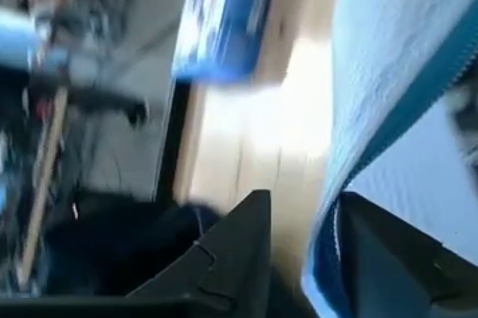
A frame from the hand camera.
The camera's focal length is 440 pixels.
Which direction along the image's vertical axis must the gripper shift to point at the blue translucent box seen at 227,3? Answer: Up
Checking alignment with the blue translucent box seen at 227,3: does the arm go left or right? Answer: Left
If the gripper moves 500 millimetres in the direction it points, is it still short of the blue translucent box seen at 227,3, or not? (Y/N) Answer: N
